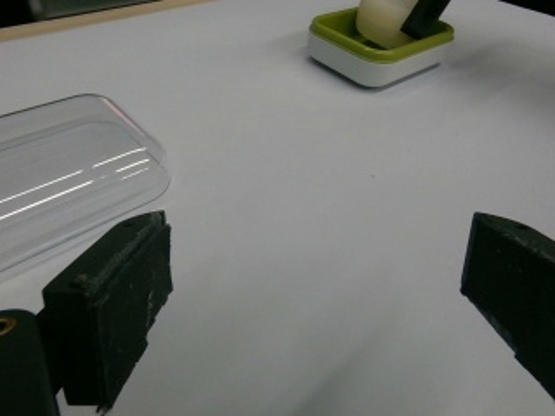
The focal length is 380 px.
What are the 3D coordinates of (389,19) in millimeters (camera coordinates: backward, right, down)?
(-324, 98, -164)

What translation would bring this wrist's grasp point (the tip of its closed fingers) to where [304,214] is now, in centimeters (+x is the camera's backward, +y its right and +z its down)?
(-10.9, 0.4, -0.3)

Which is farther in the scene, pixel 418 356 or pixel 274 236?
pixel 274 236

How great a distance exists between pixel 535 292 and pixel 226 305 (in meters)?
0.129

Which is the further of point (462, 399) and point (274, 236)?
point (274, 236)

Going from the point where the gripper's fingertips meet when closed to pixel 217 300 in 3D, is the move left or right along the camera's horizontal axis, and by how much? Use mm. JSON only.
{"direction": "left", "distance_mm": 40}

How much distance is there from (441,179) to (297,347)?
16.1cm

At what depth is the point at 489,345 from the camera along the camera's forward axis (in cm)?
17.3

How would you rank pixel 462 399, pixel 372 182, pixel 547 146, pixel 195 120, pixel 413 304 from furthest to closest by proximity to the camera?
pixel 547 146 → pixel 195 120 → pixel 372 182 → pixel 413 304 → pixel 462 399

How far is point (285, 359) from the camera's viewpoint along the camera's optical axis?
6.34 inches

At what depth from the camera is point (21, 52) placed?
1.069 ft

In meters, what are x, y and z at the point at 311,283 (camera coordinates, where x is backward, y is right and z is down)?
(-0.189, 0.017, 0.038)

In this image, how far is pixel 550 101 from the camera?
356mm

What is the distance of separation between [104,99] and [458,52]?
0.374 m

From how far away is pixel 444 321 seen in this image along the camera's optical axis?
18.0 centimetres

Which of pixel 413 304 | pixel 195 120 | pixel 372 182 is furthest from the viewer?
pixel 195 120

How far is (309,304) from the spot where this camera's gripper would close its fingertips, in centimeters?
7.9

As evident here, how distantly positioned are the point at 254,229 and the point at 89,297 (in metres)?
0.149

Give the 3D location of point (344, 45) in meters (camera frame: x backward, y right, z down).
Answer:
(-0.323, 0.058, -0.140)

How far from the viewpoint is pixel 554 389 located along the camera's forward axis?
0.242 ft

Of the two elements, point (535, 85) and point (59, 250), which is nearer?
point (59, 250)

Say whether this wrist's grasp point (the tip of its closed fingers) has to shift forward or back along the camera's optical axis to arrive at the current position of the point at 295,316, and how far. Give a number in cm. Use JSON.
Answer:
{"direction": "forward", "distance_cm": 6.3}

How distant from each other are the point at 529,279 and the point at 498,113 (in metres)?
0.307

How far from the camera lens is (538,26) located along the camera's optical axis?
515 mm

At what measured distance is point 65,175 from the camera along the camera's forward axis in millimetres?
222

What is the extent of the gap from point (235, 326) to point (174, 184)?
0.101 meters

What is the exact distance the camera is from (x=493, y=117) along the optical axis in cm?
32.4
